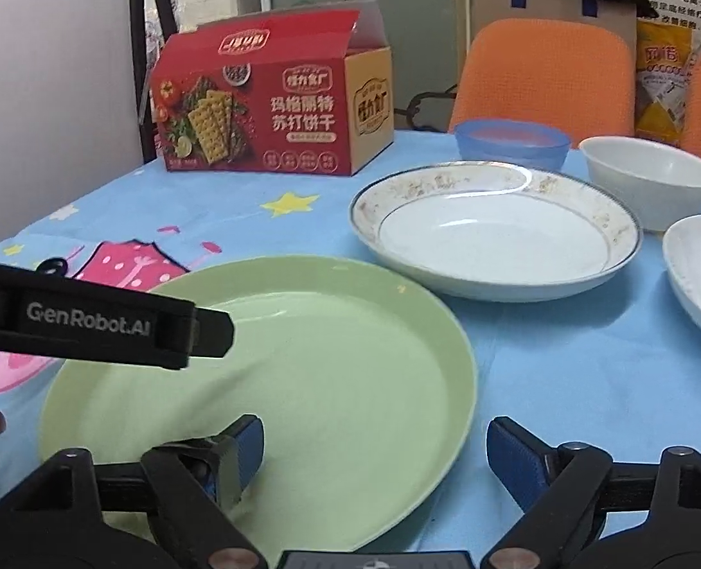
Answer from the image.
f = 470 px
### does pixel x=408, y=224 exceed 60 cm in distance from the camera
no

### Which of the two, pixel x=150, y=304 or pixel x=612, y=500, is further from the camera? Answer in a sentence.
Pixel x=150, y=304 lies farther out.

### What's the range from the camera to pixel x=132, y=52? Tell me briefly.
Depth: 65.5 cm.

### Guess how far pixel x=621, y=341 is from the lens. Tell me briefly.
20.4 cm or so.

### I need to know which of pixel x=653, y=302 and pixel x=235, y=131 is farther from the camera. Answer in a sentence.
Pixel x=235, y=131 is further.

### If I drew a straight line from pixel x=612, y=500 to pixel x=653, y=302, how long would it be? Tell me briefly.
About 19.2 cm apart.

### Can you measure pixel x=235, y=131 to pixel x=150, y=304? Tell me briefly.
Close to 36.3 cm.

